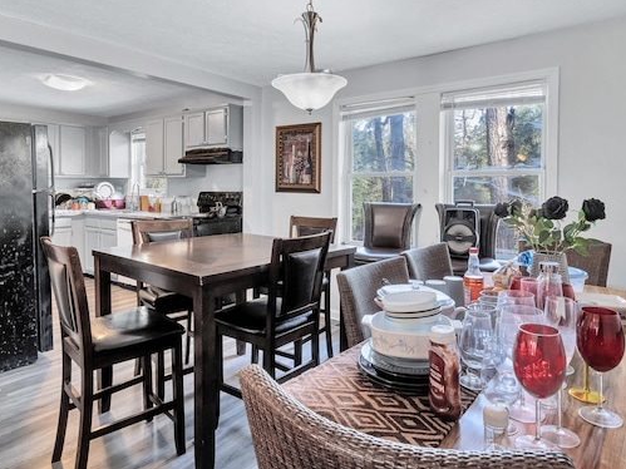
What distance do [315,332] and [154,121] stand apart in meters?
4.43

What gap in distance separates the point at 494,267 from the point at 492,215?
528 millimetres

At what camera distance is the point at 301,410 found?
0.47 metres

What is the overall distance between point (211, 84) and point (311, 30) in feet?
6.62

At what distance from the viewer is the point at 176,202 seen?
220 inches

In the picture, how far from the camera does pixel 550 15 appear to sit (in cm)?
275

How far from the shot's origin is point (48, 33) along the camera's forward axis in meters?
2.89

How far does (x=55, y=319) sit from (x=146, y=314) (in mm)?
2886

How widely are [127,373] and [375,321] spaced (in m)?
2.39

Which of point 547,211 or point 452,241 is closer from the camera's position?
point 547,211

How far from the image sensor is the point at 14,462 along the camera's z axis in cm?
191

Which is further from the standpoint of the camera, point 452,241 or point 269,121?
point 269,121

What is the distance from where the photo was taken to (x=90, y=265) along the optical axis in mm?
5678

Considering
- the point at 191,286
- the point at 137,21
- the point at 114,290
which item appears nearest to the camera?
the point at 191,286

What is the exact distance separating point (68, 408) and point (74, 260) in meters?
0.75

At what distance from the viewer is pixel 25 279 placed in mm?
2884

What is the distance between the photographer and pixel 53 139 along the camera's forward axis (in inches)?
231

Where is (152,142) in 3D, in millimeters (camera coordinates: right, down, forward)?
(-2116, -1218, 5605)

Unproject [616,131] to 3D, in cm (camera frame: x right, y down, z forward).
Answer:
(203, -69, 284)

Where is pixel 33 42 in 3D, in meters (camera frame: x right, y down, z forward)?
(-1.88, -1.29, 2.83)

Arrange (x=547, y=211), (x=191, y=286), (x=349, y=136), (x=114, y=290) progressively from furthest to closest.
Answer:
(x=114, y=290)
(x=349, y=136)
(x=191, y=286)
(x=547, y=211)

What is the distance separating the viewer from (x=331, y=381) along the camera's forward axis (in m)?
0.95
